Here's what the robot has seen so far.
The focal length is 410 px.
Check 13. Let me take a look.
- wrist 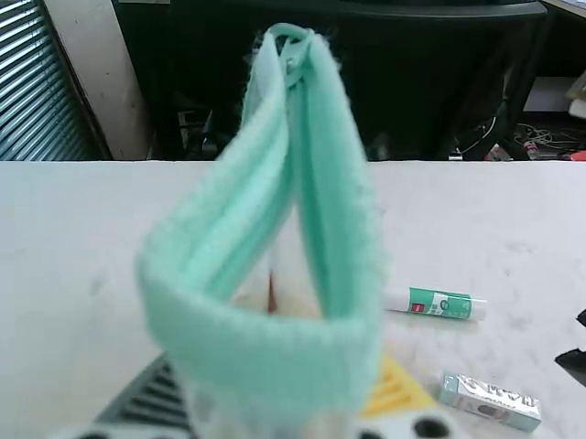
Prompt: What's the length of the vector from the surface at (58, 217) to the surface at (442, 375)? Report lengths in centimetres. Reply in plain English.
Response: Straight-line distance, the surface at (58, 217) to the surface at (442, 375): 38.9 centimetres.

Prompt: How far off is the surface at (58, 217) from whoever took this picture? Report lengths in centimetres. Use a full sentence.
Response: Measured from the camera, the surface at (58, 217) is 42.7 centimetres away.

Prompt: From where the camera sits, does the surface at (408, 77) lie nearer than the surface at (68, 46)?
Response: Yes.

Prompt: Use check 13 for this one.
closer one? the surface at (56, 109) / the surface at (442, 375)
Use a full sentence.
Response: Comparing the surface at (56, 109) with the surface at (442, 375), the nearer to the camera is the surface at (442, 375).

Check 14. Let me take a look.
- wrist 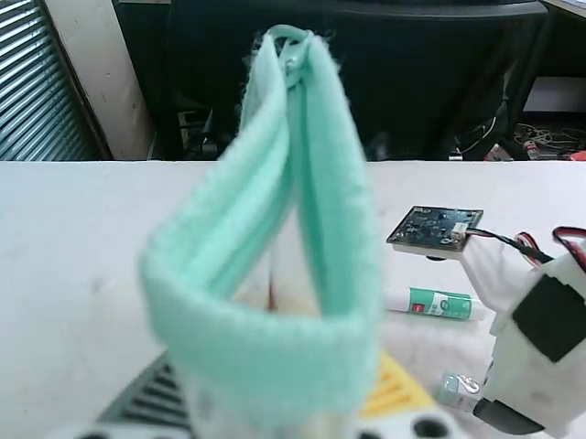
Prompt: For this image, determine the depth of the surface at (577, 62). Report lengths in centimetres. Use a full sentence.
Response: Seen from the camera, the surface at (577, 62) lies at a depth of 189.1 centimetres.

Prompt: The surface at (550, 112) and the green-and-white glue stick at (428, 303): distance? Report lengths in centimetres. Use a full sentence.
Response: The surface at (550, 112) and the green-and-white glue stick at (428, 303) are 228.8 centimetres apart.

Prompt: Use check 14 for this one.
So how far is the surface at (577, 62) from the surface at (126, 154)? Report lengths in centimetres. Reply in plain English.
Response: Straight-line distance, the surface at (577, 62) to the surface at (126, 154): 199.3 centimetres.

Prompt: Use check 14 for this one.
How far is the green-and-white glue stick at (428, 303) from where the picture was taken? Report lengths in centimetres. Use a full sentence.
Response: In camera coordinates, the green-and-white glue stick at (428, 303) has a depth of 32.8 centimetres.

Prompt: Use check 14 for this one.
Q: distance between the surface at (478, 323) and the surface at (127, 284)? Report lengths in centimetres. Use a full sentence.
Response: The distance separating the surface at (478, 323) and the surface at (127, 284) is roughly 29.3 centimetres.

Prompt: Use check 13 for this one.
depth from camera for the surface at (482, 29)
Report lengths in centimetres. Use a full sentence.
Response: The distance between the lens and the surface at (482, 29) is 46.9 centimetres.

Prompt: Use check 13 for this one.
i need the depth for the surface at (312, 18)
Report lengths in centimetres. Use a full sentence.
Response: The range from the camera to the surface at (312, 18) is 46.1 centimetres.

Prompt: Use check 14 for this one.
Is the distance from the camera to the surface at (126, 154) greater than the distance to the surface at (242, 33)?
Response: Yes.

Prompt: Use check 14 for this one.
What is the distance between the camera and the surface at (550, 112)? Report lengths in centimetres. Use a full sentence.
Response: From where the picture was taken, the surface at (550, 112) is about 215.6 centimetres away.

